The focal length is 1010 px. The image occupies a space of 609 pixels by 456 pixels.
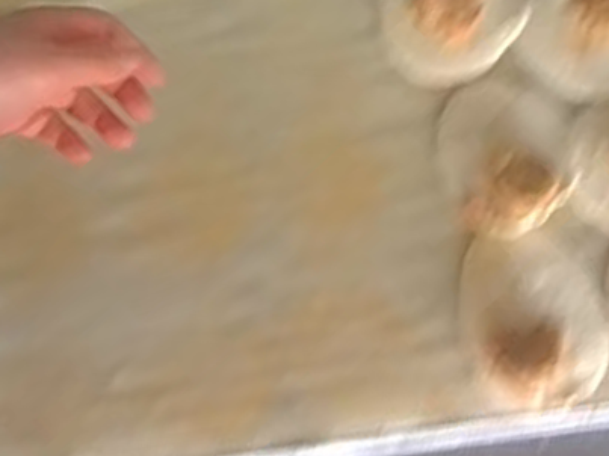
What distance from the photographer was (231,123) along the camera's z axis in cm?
67.3

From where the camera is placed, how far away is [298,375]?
63.0 cm

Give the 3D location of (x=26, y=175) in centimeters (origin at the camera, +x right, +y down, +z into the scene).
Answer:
(-18.0, -3.4, 64.3)

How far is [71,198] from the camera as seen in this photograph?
645mm

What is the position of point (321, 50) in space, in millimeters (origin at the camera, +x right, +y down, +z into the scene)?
(11, -122, 689)

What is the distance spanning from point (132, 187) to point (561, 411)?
0.30 metres

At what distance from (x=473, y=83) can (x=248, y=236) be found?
0.606ft

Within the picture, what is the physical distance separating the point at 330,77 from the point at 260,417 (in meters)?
0.23

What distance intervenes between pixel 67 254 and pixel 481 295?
260 millimetres

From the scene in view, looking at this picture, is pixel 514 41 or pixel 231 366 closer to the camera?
pixel 231 366

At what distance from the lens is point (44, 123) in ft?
1.83

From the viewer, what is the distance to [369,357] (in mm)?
635

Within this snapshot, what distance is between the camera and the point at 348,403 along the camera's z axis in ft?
2.06

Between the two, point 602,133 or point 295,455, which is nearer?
point 295,455

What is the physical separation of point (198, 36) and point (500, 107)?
0.21 metres

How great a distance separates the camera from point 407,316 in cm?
64.1

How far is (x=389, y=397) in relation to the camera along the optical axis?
62.9 cm

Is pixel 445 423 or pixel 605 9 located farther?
pixel 605 9

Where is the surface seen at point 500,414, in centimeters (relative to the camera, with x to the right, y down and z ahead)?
(11.7, 11.1, 62.9)

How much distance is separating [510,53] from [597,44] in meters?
0.06

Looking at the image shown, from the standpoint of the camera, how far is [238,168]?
66.8 cm
